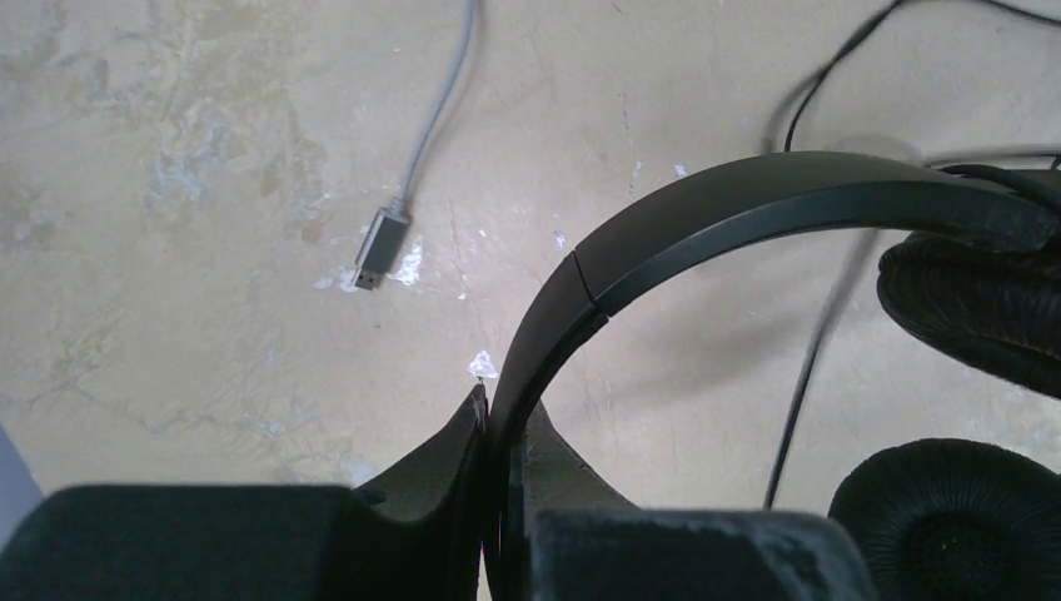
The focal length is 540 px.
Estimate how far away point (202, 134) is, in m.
0.310
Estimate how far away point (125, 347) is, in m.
0.344
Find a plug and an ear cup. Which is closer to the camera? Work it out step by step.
Plug: at (388, 228), depth: about 29.3 cm
Ear cup: at (945, 507), depth: about 14.7 cm
Compare the depths: 14.7 < 29.3
Closer to the camera: ear cup
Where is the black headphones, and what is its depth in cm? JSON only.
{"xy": [974, 269], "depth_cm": 10.4}
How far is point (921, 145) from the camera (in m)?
0.258
